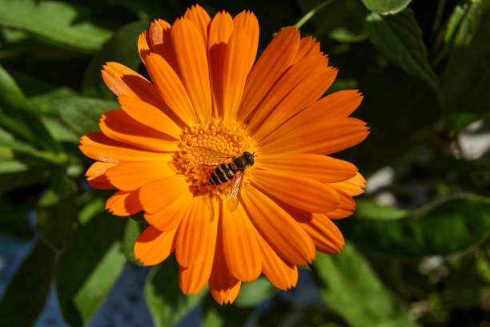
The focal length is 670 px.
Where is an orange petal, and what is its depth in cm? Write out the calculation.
Pixel: (315, 137)
Edges: (260, 144), (367, 131)
Size in the image = √((367 − 260)² + (144 − 131)²) = 108 px
Actual size ≈ 2.3 cm
Depth = focal length × actual size ÷ size in the image = 670 × 2.3 ÷ 108 = 14.3 cm
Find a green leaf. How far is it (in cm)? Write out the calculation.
Pixel: (401, 43)
Edges: (375, 13), (437, 87)
Size in the image = √((437 − 375)² + (87 − 13)²) = 97 px
Actual size ≈ 2.2 cm
Depth = focal length × actual size ÷ size in the image = 670 × 2.2 ÷ 97 = 15.2 cm
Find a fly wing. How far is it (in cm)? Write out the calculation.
Pixel: (210, 156)
Edges: (190, 151), (230, 160)
Size in the image = √((230 − 190)² + (160 − 151)²) = 41 px
Actual size ≈ 1.0 cm
Depth = focal length × actual size ÷ size in the image = 670 × 1.0 ÷ 41 = 16.3 cm
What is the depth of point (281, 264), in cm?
14.4
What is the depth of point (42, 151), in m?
0.18
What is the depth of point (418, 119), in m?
0.20
